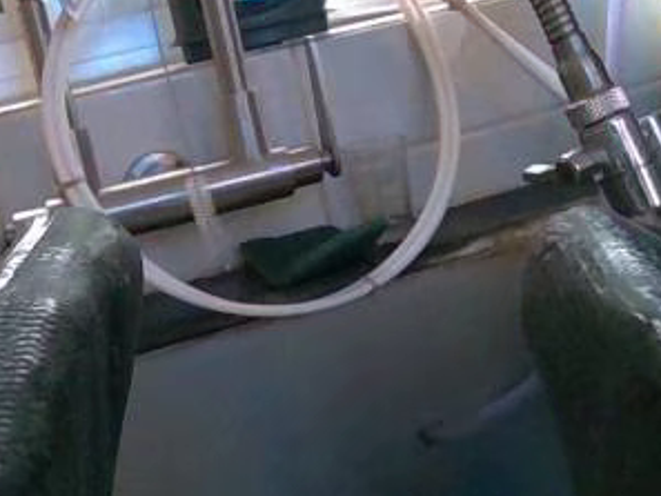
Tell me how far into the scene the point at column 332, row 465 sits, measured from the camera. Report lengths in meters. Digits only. 0.501
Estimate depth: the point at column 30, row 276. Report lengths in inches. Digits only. 3.0
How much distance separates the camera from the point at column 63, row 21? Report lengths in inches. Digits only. 17.1
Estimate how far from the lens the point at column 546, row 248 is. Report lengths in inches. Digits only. 4.1
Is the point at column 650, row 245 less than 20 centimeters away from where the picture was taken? Yes.
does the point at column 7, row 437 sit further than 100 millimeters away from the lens No.
